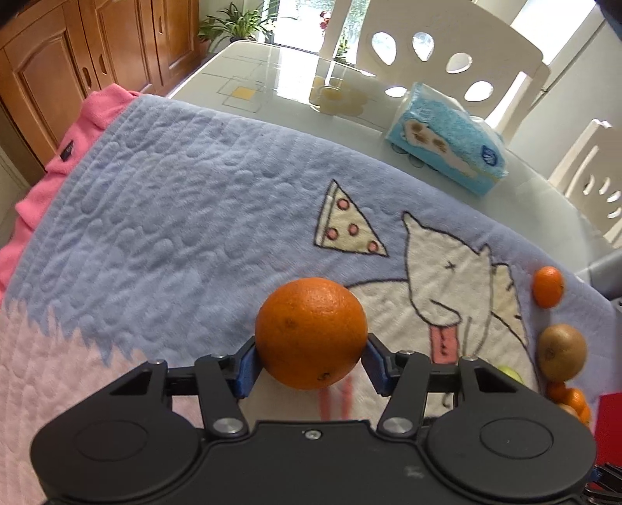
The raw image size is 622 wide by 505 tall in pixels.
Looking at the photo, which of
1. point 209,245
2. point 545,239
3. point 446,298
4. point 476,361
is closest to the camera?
point 476,361

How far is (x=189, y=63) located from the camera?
3.938 ft

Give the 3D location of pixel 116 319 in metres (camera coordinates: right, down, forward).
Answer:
(-0.122, 0.029, 0.149)

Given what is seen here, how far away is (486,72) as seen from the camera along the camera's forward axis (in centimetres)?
32.5

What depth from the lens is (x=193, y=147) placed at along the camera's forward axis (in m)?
0.196

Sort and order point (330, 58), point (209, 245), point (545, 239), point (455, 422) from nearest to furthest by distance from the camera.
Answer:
point (455, 422) < point (209, 245) < point (545, 239) < point (330, 58)

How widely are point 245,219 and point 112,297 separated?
0.104 meters

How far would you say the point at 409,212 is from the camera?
218 mm

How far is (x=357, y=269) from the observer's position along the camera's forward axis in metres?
0.197

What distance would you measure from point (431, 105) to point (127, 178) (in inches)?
11.44

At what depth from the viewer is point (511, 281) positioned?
0.740 ft

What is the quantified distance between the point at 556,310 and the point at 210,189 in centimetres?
36.0

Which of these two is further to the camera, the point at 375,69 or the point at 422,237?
the point at 375,69

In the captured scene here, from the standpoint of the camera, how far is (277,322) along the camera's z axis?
0.390ft

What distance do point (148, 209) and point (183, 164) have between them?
0.044 meters

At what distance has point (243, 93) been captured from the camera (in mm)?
274

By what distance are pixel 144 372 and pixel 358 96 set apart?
0.359 metres

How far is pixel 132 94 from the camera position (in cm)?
19.8

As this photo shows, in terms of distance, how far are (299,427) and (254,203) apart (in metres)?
0.161

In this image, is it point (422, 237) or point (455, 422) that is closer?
point (455, 422)

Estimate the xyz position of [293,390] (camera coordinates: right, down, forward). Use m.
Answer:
(-0.011, 0.070, 0.162)

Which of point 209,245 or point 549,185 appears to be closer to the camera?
point 209,245

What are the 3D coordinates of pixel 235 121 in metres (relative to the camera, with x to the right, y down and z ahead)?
(-0.065, -0.129, 0.215)
